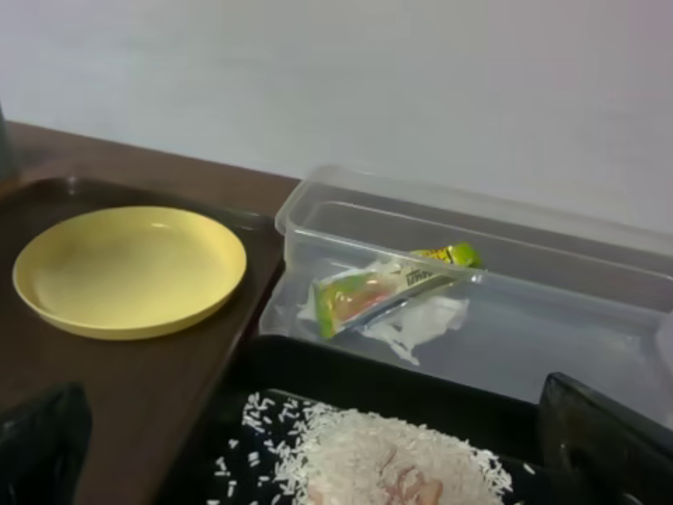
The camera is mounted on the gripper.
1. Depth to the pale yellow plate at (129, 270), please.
15.3 inches from the camera.
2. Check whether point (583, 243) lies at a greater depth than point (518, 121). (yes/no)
No.
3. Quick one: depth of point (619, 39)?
It's roughly 19.0 inches from the lens.
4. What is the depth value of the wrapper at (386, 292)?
Its depth is about 13.7 inches.
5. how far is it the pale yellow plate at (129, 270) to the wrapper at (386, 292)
Approximately 8.8 inches.
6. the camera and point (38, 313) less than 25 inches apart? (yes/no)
Yes.
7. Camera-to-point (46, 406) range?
It's about 3.1 inches away.
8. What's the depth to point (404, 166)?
It's roughly 23.1 inches from the lens.
